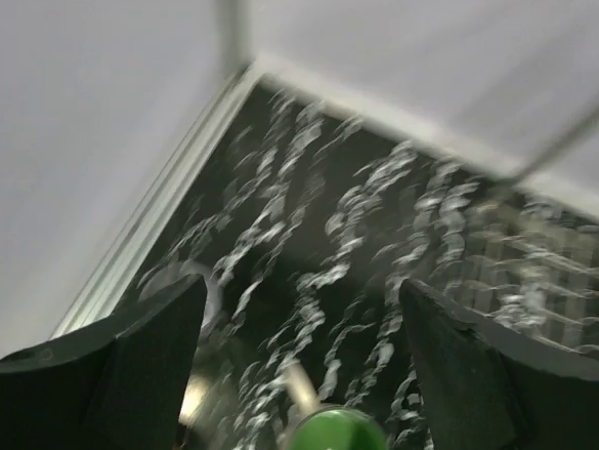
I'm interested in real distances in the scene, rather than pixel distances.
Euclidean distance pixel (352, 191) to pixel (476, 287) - 22.9 cm
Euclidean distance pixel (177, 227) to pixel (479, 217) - 45.2 cm
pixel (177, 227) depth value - 56.1 cm
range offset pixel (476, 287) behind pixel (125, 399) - 48.3 cm
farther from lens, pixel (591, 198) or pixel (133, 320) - pixel (591, 198)
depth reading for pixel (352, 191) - 60.9 cm
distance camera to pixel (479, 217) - 61.0 cm
